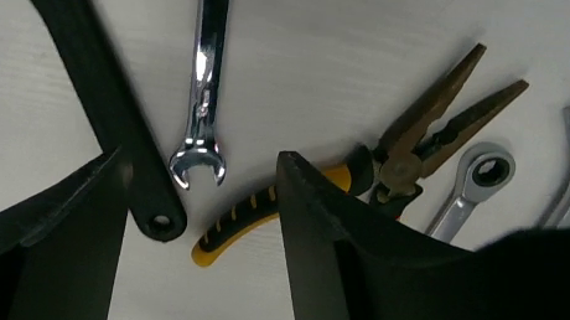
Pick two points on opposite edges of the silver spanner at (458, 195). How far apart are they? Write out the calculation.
Physical size ≈ 5.1 cm
Edge pixels: (428, 226), (505, 148)
Size in the image = √((505 − 428)² + (226 − 148)²) = 110 px
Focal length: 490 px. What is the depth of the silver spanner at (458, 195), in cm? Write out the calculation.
Distance = focal length × physical size / size in the image = 490 × 5.1 / 110 = 22.7 cm
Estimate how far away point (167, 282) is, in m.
0.251
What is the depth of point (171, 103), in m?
0.202
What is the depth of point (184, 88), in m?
0.199
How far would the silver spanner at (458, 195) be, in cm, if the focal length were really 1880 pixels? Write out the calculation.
Distance = focal length × physical size / size in the image = 1880 × 5.1 / 110 = 87.2 cm
